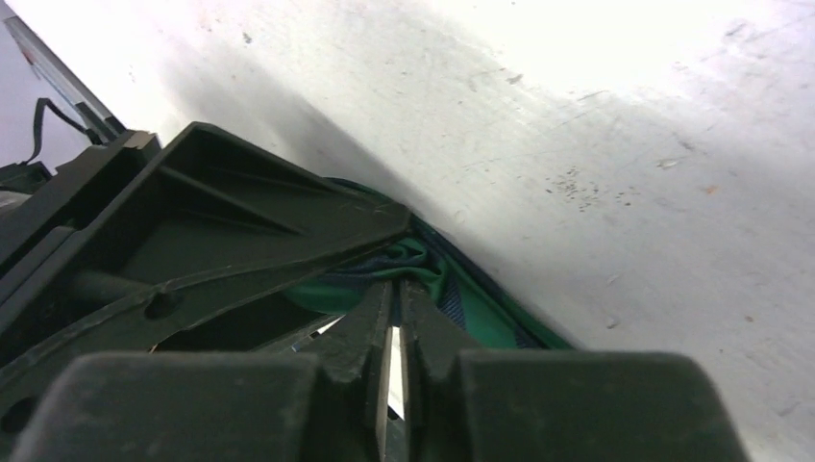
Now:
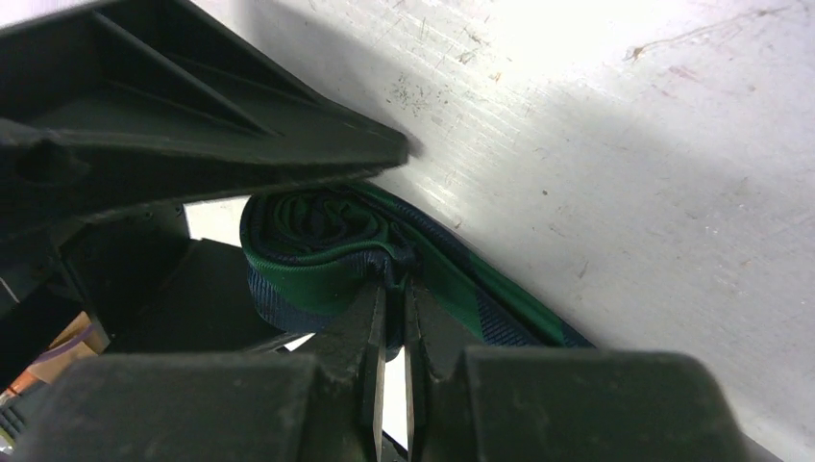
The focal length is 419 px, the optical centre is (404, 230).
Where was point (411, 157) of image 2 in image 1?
moved
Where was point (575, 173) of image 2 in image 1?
[805, 308]
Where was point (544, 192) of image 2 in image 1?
[748, 319]
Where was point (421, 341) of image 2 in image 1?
on the gripper
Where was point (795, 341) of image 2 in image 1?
out of view
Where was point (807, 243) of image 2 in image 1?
out of view
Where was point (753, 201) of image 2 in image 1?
out of view
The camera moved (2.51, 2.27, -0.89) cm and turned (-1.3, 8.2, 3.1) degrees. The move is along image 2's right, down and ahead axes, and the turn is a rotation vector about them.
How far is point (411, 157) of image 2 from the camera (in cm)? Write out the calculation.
In image 1: it moved, so can't triangulate
Estimated depth ~ 12.6 cm
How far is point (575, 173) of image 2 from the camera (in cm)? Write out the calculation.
In image 1: (805, 308)
Lens distortion: small
With the camera's turn undone = (805, 308) rotated by (1.3, -8.2, -3.1) degrees = (705, 272)
Shift in x = 705 - 575 = 130 px
Pixels from centre = 705 - 404 = 301 px
Depth = (focal length * move right - pixels from centre * move ahead) / shift = (419 * 2.51 - 301 * (-0.89)) / 130 = (1051.69 - (-267.89)) / 130 = 1319.58 / 130 = 10.2 cm
